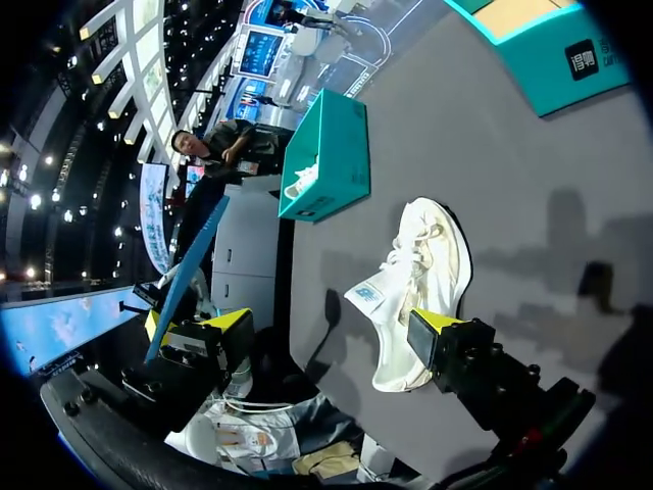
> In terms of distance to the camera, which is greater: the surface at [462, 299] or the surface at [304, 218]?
The surface at [304, 218]
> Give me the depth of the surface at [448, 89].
29.4cm
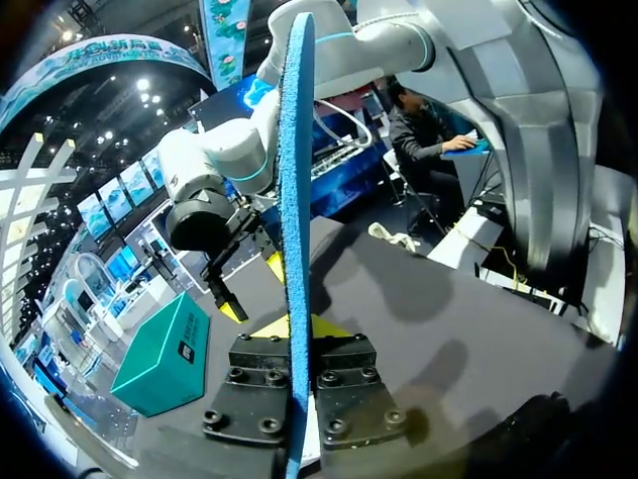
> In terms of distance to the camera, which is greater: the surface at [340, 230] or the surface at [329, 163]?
The surface at [329, 163]
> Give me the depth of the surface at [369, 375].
6.4cm
